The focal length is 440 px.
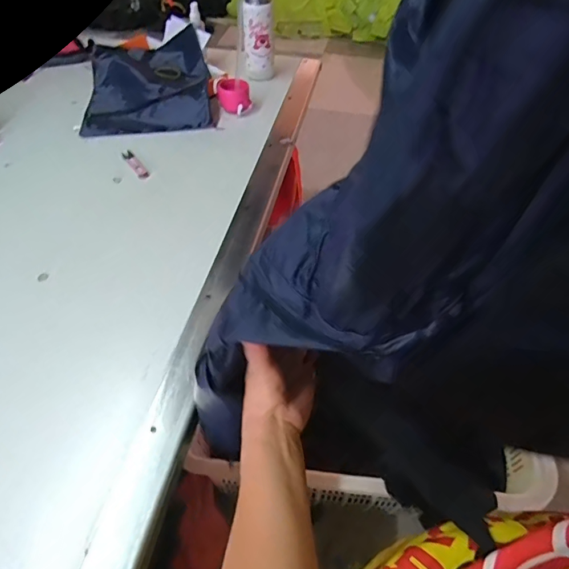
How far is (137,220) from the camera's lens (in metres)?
0.750

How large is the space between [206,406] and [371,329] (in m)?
0.235

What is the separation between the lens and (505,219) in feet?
0.756

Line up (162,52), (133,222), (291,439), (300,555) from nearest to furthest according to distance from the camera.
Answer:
(300,555), (291,439), (133,222), (162,52)

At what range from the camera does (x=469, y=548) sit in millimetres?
337

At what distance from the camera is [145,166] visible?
826 millimetres

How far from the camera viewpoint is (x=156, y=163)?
828 mm

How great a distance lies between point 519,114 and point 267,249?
0.219 m

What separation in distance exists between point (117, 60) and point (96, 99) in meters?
0.140

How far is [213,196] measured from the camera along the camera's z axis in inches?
30.28

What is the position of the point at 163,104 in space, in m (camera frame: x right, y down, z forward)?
(-0.254, -0.379, 0.913)

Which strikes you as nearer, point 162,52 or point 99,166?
point 99,166

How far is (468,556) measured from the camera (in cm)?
33.1

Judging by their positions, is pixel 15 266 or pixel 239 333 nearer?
pixel 239 333

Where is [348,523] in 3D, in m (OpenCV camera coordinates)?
(0.175, 0.650, 1.186)

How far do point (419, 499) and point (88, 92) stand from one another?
117.8 centimetres

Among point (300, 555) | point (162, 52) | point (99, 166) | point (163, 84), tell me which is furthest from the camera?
point (162, 52)

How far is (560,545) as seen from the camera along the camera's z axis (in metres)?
0.230

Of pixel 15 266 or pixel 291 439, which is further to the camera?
pixel 15 266

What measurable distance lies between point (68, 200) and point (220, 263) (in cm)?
32.6

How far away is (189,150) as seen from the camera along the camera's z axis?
2.761ft

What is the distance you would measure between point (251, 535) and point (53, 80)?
3.598ft

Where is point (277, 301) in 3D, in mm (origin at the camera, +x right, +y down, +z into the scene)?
(-6, 14, 360)
